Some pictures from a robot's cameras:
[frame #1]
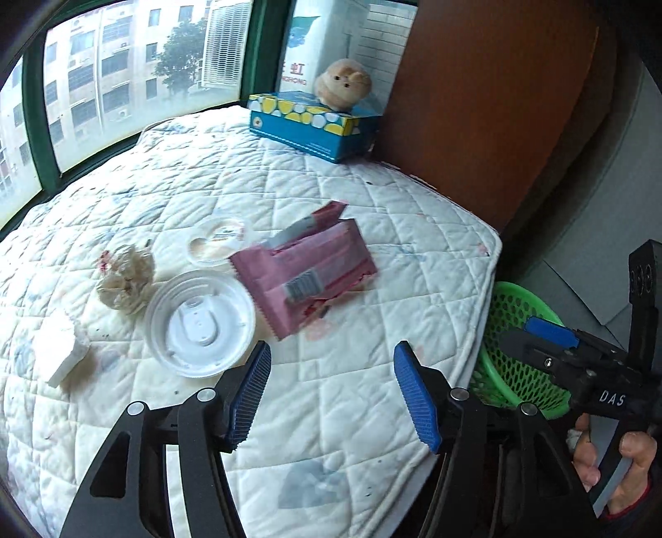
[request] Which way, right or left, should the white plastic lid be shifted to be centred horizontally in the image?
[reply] right
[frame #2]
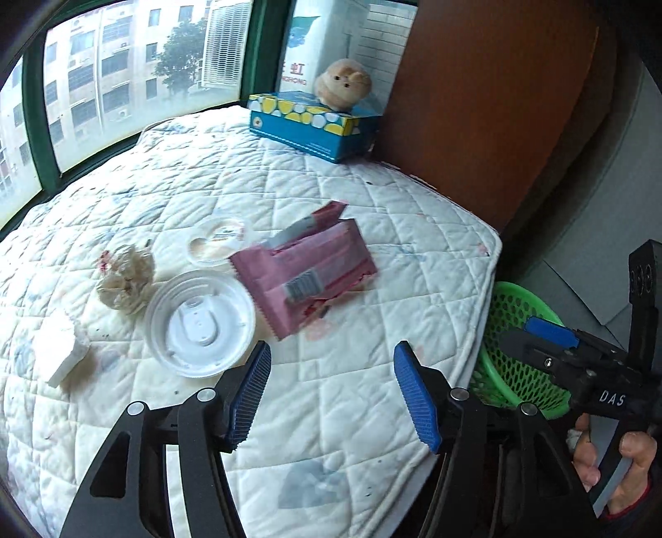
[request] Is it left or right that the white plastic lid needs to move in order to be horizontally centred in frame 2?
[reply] right
